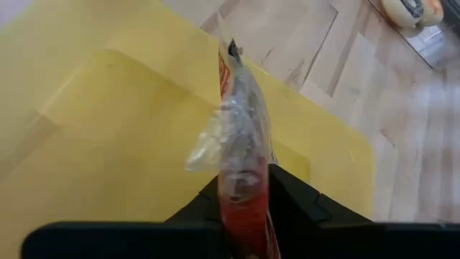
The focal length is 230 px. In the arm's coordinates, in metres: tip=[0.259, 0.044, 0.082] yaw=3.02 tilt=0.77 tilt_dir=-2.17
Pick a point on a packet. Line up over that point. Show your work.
Packet: at (241, 144)
Going straight down, the gripper lands at: (197, 187)
Offset right in the image ≈ -0.024 m (measured in the arm's xy plane; from this camera angle, the point appears right of the landing spot)
Offset up in the image ≈ 0.002 m
Image right, in the arm's axes = (cos(yaw), sin(yaw)) = (cos(3.02), sin(3.02)) = (-0.993, 0.121)
Image up, in the arm's axes = (-sin(yaw), cos(yaw)) = (-0.121, -0.993)
Move = offset right * image right + offset up * image up = -0.024 * (-0.993, 0.121) + 0.002 * (-0.121, -0.993) = (0.024, -0.005) m
New position = tip + move = (0.259, 0.044) + (0.024, -0.005) = (0.283, 0.039) m
Length of the move = sqrt(0.024^2 + (-0.005)^2) = 0.025 m
Lined up to begin with (within 0.02 m)? 0.025 >= 0.02, so no
